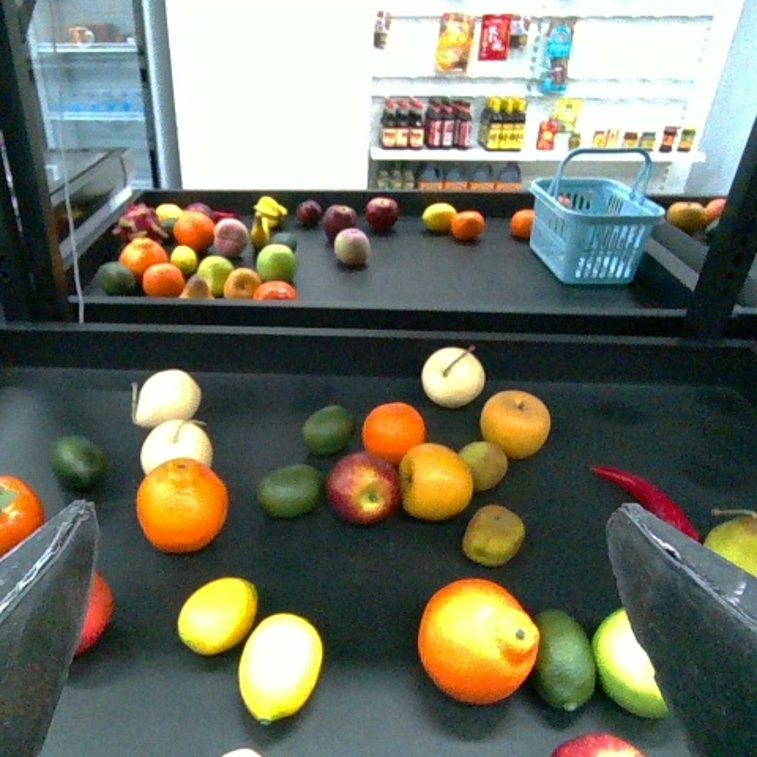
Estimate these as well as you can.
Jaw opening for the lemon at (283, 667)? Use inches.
approximately 2.7 inches
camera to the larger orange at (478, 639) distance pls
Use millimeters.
approximately 502 millimeters
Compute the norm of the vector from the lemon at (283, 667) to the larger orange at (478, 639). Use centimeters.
approximately 16.0 centimeters
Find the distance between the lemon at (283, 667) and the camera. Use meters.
approximately 0.511 meters
